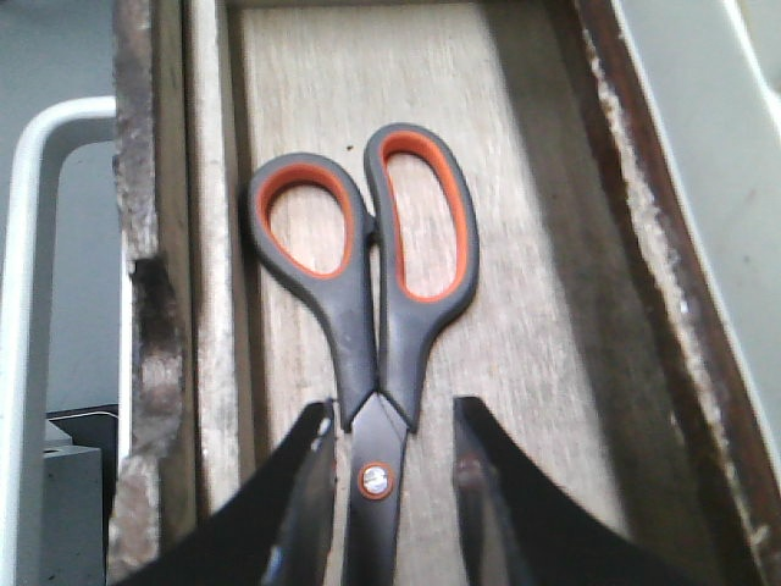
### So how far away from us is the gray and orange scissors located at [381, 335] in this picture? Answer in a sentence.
Relative to the camera, the gray and orange scissors located at [381, 335] sits at a depth of 19.1 centimetres.

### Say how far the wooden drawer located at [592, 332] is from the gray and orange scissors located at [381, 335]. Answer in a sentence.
The actual distance between the wooden drawer located at [592, 332] and the gray and orange scissors located at [381, 335] is close to 7.4 centimetres.

